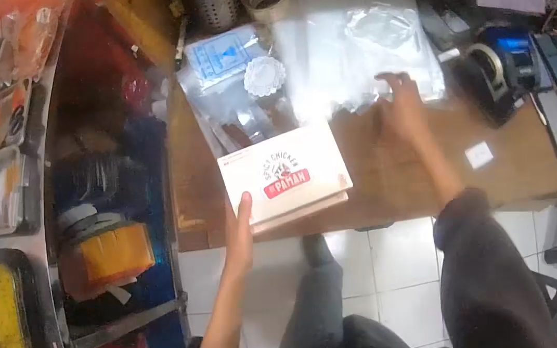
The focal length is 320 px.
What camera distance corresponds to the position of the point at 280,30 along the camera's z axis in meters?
0.631

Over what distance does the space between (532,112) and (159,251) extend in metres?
1.421

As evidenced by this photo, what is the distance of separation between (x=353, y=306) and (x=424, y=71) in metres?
1.065

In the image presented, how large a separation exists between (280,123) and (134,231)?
3.041 feet

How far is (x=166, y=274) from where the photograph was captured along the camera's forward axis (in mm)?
1314

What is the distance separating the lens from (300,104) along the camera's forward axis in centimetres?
59.5

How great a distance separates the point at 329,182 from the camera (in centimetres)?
45.4

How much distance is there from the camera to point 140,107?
1353mm

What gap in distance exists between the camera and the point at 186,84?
62.5 centimetres

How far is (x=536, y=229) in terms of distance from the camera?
4.088 feet

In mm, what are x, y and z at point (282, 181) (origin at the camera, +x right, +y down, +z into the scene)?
(5, 11, 457)

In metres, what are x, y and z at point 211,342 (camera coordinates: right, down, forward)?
(-0.102, 0.237, 0.405)

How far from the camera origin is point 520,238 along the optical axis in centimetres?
128.6

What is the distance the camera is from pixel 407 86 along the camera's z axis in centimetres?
49.2

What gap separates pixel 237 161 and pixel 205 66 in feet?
0.863

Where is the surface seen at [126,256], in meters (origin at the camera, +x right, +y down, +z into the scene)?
(-0.641, 0.326, 1.196)

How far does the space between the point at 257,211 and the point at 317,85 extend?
27.8cm
